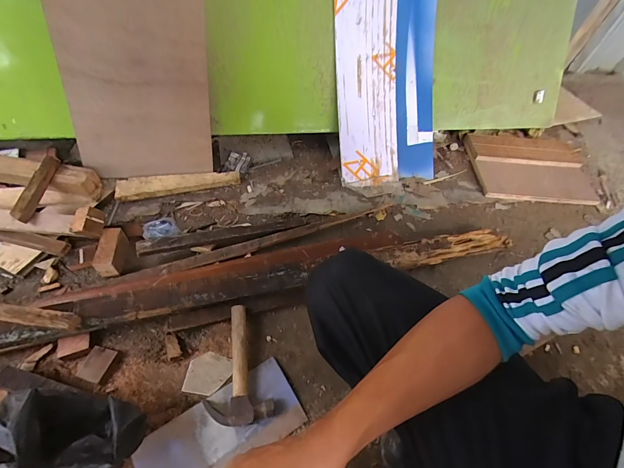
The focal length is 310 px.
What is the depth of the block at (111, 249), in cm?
70.5
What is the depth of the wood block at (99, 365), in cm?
59.2
